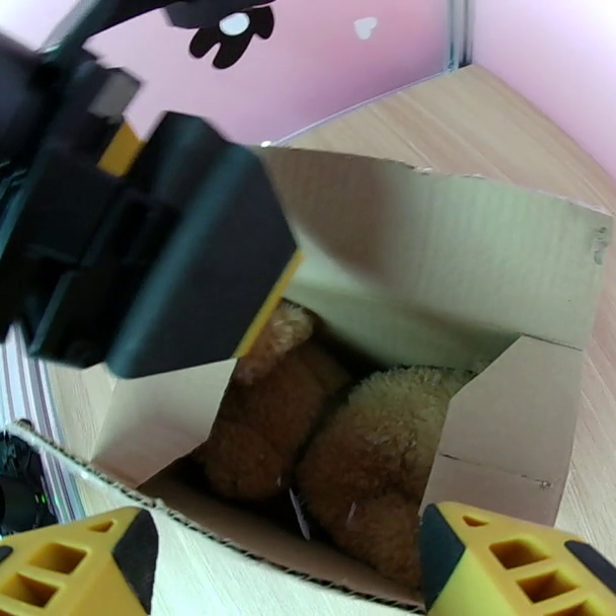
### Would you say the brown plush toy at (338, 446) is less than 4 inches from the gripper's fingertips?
no

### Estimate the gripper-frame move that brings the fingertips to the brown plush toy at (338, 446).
1.2 inches to the right, then 3.5 inches down, then 4.7 inches forward

